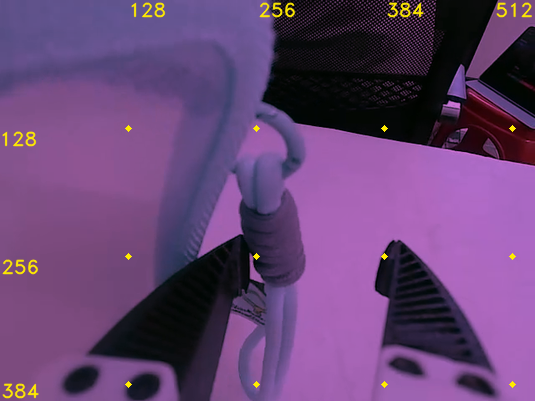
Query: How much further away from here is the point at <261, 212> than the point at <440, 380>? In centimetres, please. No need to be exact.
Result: 5
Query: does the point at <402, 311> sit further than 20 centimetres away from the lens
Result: Nope
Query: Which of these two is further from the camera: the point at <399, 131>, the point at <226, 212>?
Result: point at <399, 131>
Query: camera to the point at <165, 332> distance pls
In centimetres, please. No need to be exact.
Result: 9
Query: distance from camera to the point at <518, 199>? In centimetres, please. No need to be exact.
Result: 33
